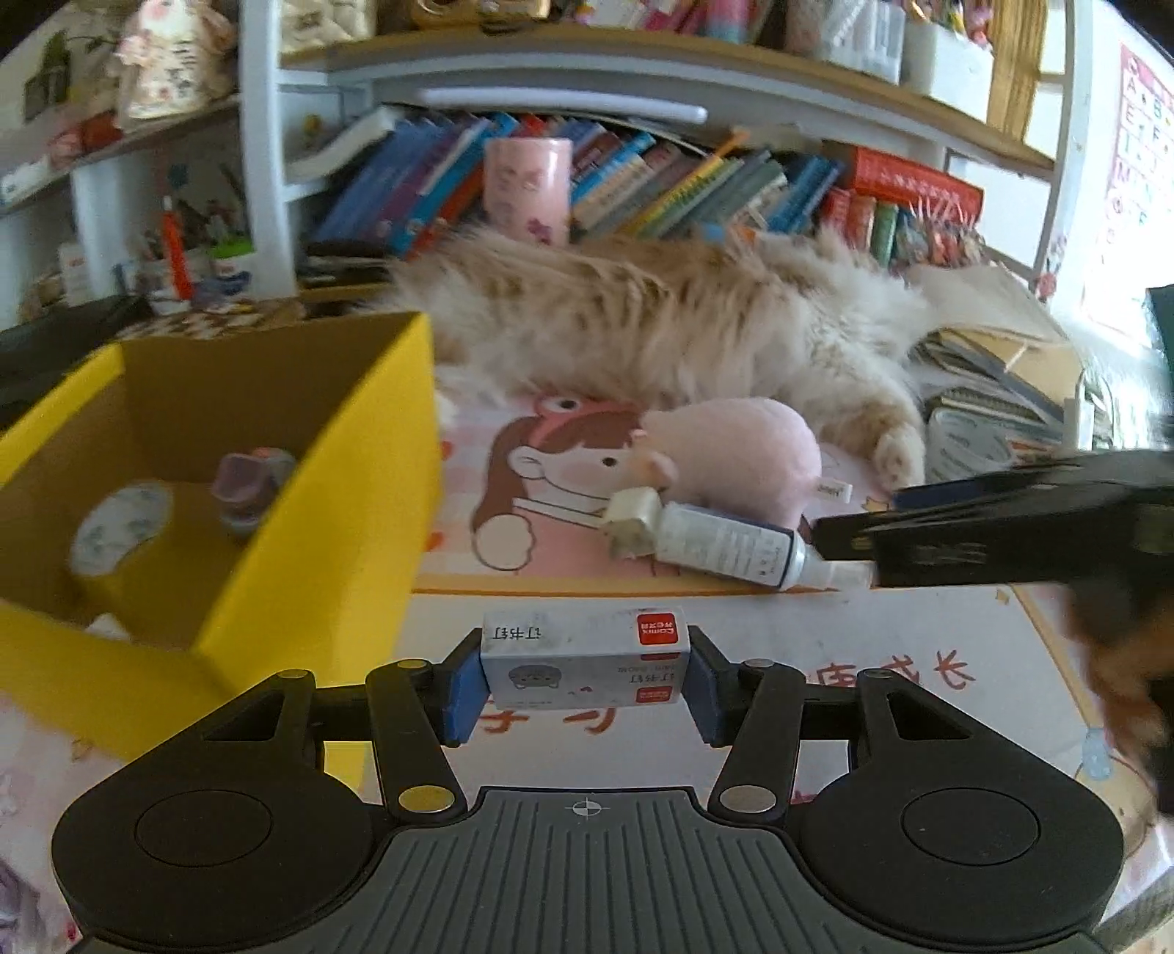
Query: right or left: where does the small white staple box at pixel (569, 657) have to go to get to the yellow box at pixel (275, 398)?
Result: left
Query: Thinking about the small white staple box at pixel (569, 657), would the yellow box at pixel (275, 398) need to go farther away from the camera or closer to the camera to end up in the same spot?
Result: closer
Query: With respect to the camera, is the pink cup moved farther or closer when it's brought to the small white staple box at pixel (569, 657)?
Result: closer
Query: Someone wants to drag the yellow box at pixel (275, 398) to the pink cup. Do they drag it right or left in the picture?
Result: right
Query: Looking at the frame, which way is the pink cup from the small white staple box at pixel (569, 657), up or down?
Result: up
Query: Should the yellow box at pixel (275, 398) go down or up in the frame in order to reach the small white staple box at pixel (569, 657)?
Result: down
